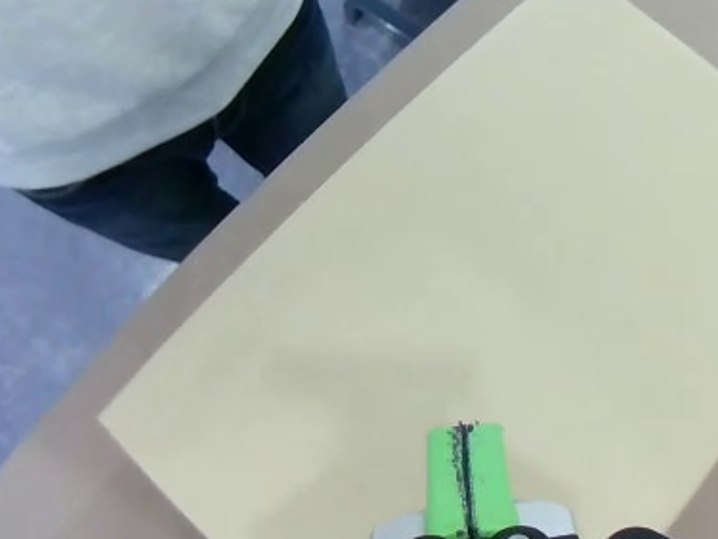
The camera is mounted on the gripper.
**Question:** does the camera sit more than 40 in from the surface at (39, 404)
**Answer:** Yes

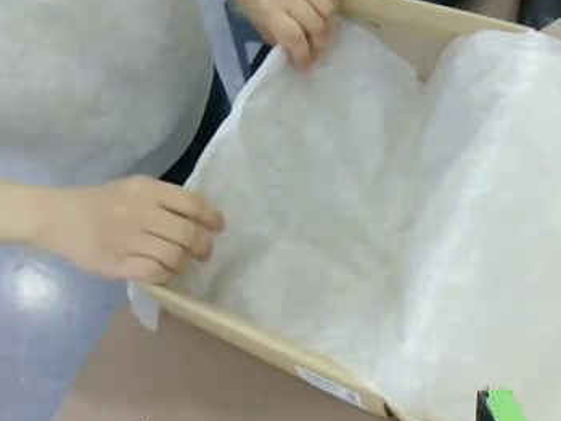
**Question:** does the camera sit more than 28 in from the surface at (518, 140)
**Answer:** No

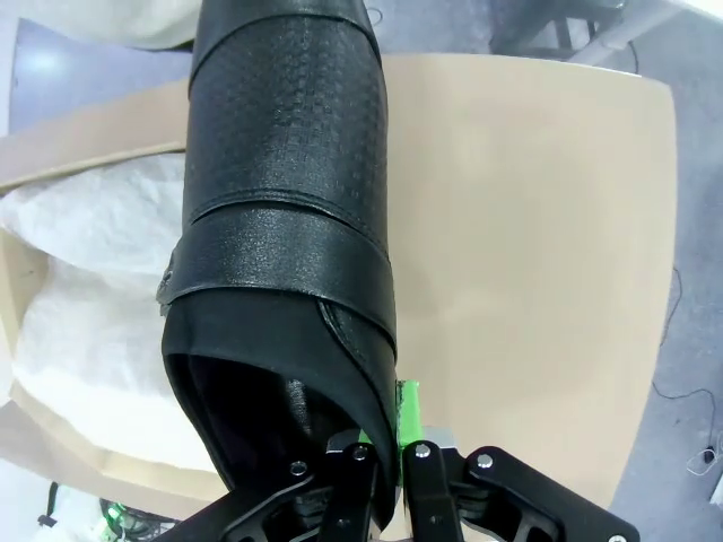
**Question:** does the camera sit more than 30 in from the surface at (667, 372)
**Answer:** Yes

